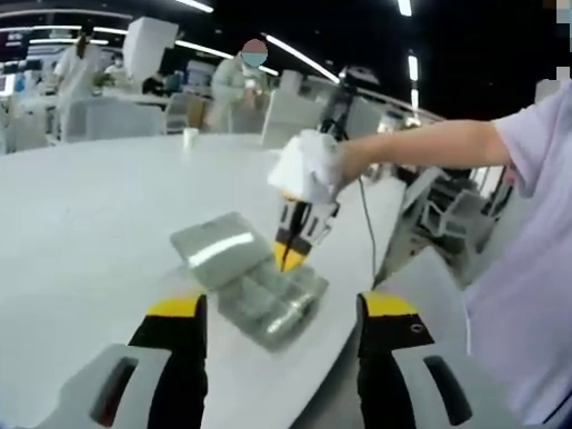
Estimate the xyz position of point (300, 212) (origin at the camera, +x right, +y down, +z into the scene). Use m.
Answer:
(0.019, -0.002, 0.310)

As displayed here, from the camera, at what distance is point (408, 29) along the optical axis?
7.990 feet

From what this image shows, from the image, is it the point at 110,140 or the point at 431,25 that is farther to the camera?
the point at 431,25

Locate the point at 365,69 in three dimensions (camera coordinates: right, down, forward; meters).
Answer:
(1.772, -3.081, 4.199)

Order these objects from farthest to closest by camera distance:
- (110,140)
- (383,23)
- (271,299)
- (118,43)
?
(118,43), (383,23), (110,140), (271,299)

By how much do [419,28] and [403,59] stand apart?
107.0 cm

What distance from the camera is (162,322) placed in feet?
0.249

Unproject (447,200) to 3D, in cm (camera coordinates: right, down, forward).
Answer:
(180.1, -11.9, 219.4)

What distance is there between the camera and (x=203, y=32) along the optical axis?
3627 mm

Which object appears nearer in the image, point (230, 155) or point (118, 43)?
point (230, 155)

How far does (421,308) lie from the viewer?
31.5 centimetres

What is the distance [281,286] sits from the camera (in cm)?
36.7

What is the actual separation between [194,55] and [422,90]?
4.919 m

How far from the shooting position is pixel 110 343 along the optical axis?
21.2cm

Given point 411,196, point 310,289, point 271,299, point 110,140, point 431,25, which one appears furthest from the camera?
point 431,25

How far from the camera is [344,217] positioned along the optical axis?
797 mm

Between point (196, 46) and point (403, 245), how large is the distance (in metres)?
5.126

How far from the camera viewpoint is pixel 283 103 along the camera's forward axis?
1290 millimetres

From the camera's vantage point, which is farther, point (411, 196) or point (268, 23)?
point (268, 23)

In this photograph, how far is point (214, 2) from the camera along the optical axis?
291.8 cm

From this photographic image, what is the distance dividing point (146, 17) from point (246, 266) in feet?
17.658

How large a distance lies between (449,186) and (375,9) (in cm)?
270.0

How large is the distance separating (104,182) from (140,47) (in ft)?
15.258
